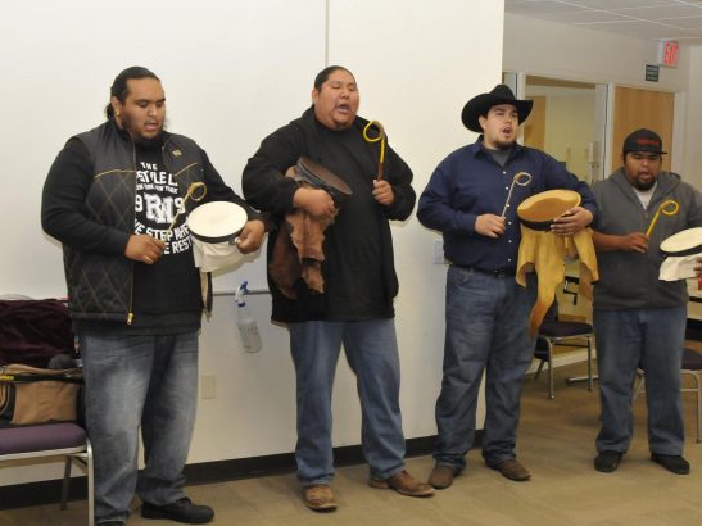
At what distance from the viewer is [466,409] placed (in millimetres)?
4656

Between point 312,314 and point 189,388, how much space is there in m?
0.56

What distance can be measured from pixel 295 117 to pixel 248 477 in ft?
5.26

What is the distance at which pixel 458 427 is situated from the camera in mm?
4650

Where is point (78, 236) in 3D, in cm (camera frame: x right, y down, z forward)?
(-93, -9, 358)

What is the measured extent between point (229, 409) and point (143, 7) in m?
1.74

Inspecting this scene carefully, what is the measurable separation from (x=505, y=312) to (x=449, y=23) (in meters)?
1.41

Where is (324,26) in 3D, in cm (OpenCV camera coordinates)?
(-12, -105, 461)

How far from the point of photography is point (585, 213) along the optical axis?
14.4 ft

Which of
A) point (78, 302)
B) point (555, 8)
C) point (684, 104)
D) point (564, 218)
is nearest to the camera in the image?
point (78, 302)

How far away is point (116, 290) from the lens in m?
3.68

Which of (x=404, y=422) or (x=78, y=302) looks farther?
(x=404, y=422)

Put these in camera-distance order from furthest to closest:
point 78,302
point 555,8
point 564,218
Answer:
point 555,8
point 564,218
point 78,302

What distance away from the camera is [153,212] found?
12.4 ft

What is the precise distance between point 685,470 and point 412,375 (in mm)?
1341

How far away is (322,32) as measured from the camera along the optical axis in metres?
4.60

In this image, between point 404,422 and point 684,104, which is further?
point 684,104

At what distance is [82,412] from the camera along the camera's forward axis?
12.6 ft

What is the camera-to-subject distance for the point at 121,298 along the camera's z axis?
12.1ft

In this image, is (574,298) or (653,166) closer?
(653,166)

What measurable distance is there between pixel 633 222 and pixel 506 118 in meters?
0.79

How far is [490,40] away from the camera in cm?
504

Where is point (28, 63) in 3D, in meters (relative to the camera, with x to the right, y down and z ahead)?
(-1.23, -0.76, 4.03)
